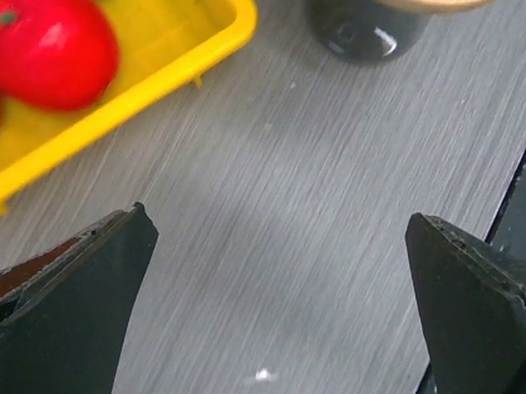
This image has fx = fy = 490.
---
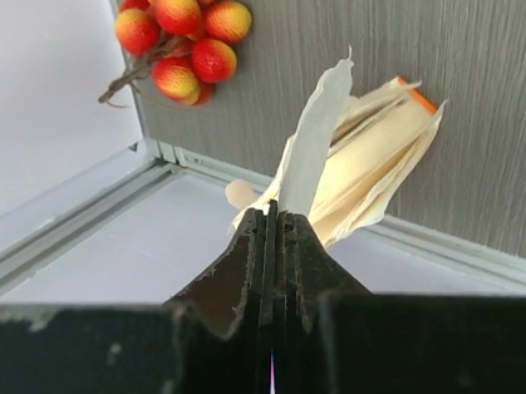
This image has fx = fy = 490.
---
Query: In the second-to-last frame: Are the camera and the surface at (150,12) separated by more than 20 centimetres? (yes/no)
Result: Yes
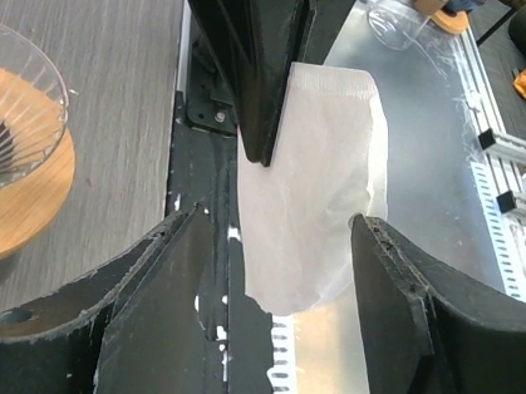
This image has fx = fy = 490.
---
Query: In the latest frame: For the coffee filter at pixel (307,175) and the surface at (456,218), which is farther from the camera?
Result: surface at (456,218)
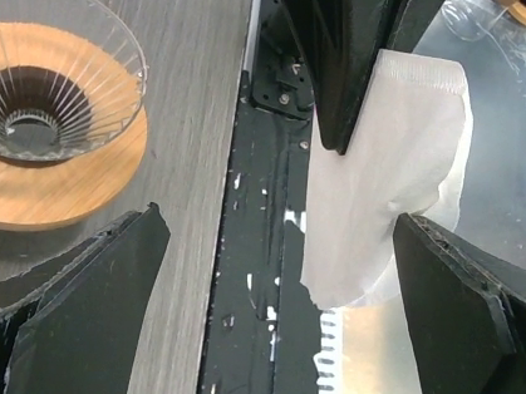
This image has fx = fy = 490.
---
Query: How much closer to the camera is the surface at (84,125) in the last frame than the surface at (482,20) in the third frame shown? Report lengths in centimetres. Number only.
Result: 242.3
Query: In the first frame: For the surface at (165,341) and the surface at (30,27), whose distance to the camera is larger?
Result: surface at (165,341)
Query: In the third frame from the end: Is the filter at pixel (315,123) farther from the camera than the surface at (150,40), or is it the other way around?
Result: surface at (150,40)
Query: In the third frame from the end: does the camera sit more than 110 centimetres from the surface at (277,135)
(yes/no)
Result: No
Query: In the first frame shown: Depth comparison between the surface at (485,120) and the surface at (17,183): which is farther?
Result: surface at (485,120)
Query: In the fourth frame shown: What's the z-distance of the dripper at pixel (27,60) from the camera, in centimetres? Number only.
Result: 26.3
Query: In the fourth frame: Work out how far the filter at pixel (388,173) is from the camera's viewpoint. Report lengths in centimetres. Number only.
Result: 15.4
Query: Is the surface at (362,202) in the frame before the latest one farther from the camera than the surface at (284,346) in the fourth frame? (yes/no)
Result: No
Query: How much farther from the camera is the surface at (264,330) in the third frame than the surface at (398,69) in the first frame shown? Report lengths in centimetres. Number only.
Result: 10.8
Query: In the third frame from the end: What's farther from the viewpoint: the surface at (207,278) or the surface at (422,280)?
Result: surface at (422,280)
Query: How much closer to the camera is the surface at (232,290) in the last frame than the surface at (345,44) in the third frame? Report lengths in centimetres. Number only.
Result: 28.4
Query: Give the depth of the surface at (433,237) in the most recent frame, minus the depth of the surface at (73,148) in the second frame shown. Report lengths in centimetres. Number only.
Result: -47.1
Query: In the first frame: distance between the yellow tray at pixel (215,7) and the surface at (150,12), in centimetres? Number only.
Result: 5.2
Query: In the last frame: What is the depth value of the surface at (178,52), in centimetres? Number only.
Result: 49.3
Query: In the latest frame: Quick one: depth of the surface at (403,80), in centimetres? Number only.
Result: 14.7
